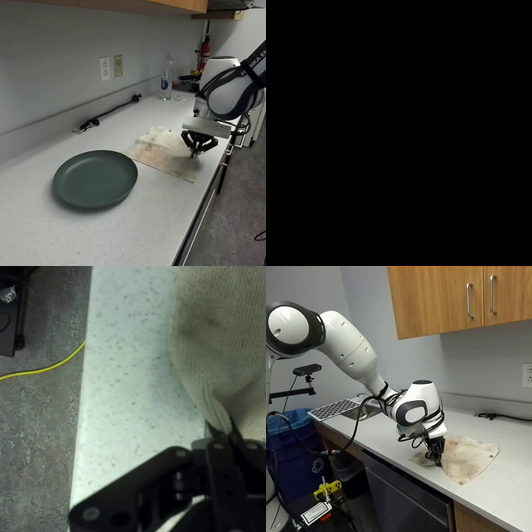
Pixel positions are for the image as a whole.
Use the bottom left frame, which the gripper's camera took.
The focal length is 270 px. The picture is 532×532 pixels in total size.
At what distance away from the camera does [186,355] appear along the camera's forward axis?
14.5cm

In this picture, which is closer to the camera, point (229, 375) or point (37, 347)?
point (229, 375)

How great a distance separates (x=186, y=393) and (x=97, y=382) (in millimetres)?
53

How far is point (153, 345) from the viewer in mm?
151

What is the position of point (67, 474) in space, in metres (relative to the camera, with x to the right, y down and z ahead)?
(-0.251, 0.296, 1.096)

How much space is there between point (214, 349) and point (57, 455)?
3.320 ft

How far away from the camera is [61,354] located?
96.3 cm

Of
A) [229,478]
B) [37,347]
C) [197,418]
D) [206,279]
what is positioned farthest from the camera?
[37,347]

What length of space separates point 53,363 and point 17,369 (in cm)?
12.4

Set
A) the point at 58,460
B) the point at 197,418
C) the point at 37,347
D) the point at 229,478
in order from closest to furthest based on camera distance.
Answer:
the point at 229,478 → the point at 197,418 → the point at 37,347 → the point at 58,460

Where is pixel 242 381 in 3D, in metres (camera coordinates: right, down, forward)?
(0.061, -0.010, 0.147)

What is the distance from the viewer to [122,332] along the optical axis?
14.9 cm

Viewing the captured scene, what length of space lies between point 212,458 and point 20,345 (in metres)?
0.95

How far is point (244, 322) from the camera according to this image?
0.451 ft

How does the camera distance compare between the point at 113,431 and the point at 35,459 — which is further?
the point at 35,459

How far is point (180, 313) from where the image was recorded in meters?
0.14

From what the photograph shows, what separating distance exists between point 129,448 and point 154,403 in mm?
36

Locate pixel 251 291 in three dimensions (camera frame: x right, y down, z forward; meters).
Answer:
(0.061, -0.055, 0.133)

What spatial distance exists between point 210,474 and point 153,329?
0.09 meters

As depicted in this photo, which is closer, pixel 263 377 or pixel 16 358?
pixel 263 377

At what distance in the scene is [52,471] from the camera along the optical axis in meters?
1.10

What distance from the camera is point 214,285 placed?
0.436 feet

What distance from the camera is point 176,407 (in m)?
0.17
